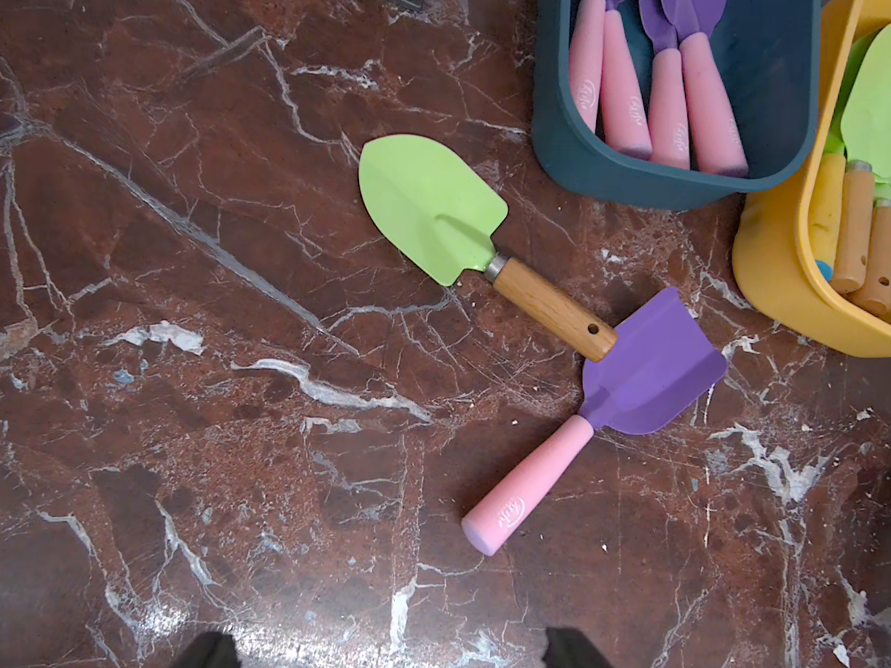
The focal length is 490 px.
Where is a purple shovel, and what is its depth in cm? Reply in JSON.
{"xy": [664, 364], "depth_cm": 32.6}
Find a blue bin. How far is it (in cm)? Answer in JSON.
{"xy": [766, 30], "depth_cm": 32.1}
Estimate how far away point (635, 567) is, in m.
0.326
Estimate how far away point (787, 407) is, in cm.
35.1
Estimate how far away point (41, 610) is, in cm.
27.1
